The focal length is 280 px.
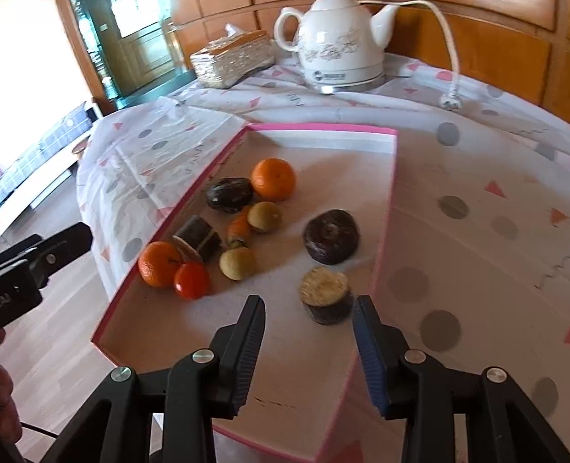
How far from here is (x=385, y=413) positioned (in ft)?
0.20

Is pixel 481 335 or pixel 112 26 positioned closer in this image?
pixel 481 335

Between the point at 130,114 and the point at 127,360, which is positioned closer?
the point at 127,360

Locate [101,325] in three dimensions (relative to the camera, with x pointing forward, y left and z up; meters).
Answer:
(0.182, 0.148, -0.075)

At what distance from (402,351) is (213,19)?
1.15m

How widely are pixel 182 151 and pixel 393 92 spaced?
1.139 ft

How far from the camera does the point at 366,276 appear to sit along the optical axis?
0.20 m

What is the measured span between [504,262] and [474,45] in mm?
377

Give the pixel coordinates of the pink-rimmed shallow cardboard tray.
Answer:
(385, 201)

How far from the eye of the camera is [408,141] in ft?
0.97

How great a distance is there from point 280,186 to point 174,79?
2.578ft

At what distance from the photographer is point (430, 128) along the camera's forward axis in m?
0.29

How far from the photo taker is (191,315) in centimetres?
20.7

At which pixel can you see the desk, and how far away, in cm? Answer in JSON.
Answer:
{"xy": [520, 228], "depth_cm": 19.4}

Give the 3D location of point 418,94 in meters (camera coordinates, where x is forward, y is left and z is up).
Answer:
(0.378, -0.210, 0.222)

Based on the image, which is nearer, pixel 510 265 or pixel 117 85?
pixel 510 265

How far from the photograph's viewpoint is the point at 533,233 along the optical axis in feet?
0.61

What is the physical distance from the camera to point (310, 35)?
14.79 inches

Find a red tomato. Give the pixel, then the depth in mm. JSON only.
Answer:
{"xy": [192, 280], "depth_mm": 202}

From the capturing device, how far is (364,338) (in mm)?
90
